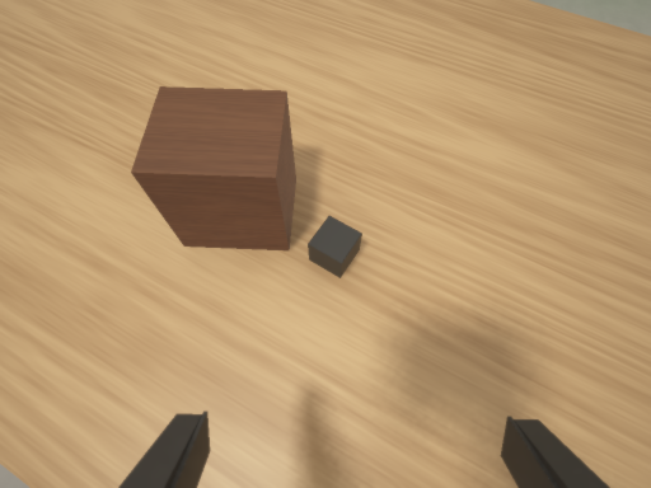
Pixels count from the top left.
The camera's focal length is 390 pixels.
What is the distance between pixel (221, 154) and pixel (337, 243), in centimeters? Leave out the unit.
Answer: 8
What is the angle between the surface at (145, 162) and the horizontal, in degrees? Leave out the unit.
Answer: 0
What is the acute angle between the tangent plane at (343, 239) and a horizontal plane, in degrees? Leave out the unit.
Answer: 0
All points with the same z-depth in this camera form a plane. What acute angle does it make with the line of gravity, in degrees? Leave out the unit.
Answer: 63
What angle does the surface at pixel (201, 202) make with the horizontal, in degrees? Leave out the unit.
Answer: 90
